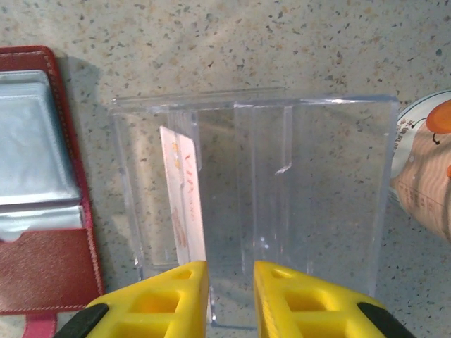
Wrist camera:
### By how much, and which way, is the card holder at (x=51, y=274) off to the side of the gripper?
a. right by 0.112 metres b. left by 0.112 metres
b.

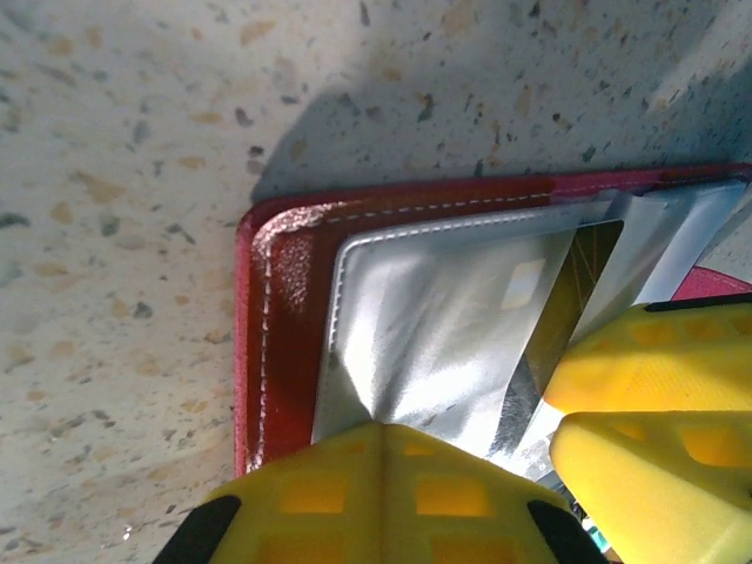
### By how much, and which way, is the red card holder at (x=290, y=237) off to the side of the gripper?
left by 0.012 metres

